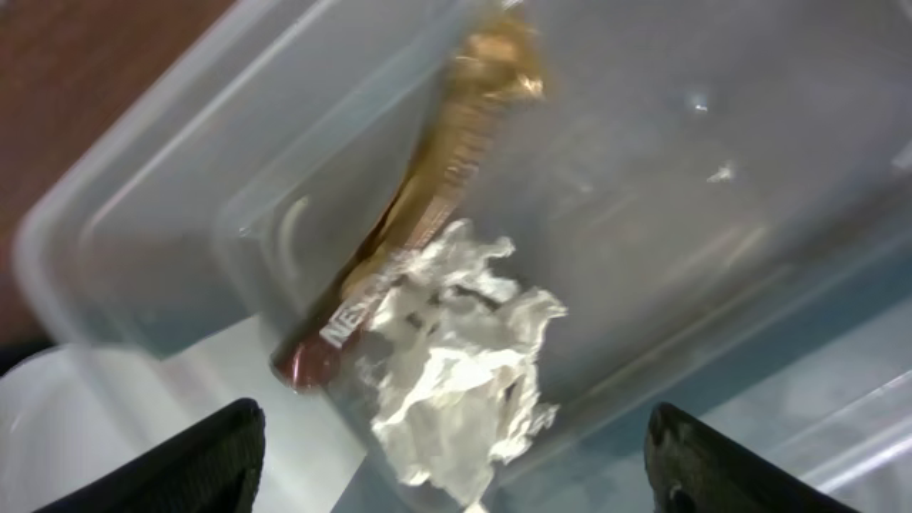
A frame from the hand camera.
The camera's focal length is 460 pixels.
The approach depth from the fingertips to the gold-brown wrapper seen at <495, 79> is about 5in.
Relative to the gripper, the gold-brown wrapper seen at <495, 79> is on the right.
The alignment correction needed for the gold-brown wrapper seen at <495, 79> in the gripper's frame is 1in to the right and 2in up.
